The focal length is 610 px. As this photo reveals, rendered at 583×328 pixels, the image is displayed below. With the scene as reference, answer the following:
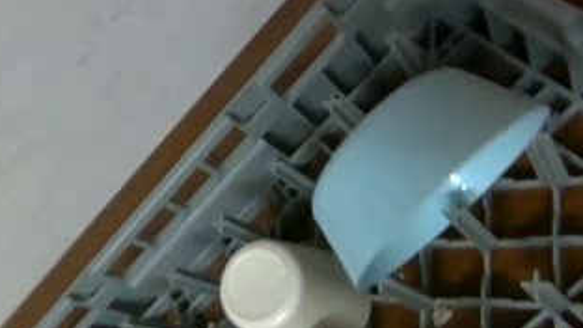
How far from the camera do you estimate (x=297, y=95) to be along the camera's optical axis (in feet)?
1.487

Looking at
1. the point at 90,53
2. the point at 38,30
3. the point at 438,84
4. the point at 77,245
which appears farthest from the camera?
the point at 77,245

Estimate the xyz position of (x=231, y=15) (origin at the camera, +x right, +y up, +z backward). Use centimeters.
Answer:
(-5.5, 13.0, -54.7)

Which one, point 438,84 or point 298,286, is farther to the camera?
point 298,286

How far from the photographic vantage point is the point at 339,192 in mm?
294

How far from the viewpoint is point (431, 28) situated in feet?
1.542

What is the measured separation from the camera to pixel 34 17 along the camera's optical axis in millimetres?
437

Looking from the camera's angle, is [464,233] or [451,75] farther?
[464,233]

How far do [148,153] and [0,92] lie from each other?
0.552ft

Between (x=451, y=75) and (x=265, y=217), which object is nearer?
(x=451, y=75)

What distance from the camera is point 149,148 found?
58.7 cm

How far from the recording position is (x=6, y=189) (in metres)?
0.515

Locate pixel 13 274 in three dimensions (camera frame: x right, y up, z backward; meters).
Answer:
(-0.289, -0.114, -0.585)

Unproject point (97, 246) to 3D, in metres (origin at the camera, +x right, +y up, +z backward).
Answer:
(-0.196, -0.083, -0.588)

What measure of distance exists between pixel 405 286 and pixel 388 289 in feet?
0.048

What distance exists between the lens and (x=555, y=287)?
0.377 m

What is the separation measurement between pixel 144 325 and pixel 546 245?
1.019 ft

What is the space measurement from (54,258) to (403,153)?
45.3 cm

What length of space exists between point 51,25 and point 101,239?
23.1 centimetres

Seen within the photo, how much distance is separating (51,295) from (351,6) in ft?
1.357

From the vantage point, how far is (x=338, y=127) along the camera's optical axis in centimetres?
48.9

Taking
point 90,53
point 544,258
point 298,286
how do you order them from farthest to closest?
point 90,53, point 544,258, point 298,286

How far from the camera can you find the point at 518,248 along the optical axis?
0.397 m
